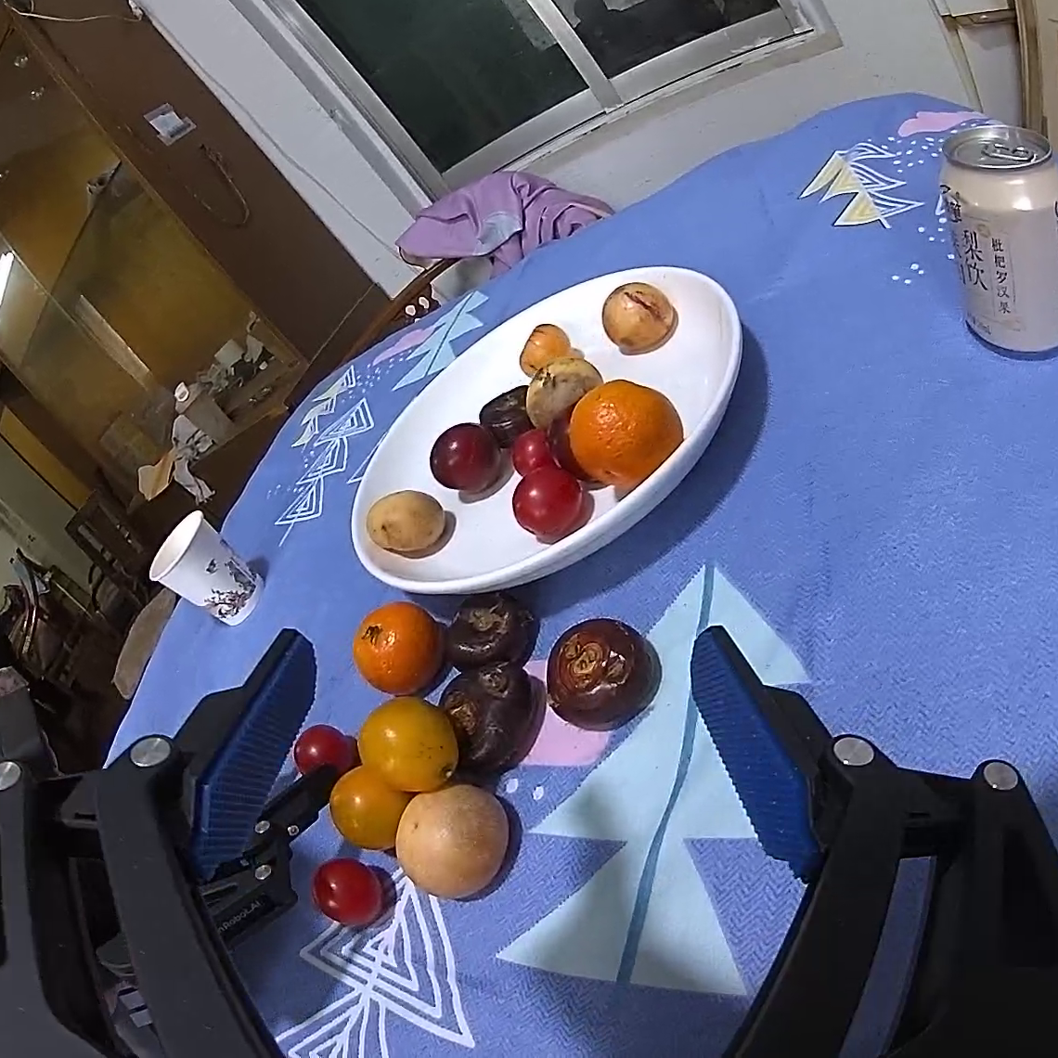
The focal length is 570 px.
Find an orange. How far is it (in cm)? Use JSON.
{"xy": [623, 427], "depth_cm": 21.9}
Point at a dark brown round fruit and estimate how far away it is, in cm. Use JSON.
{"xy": [489, 703], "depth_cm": 21.1}
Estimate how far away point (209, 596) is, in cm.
41.8
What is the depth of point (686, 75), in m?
1.064
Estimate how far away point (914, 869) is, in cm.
10.0
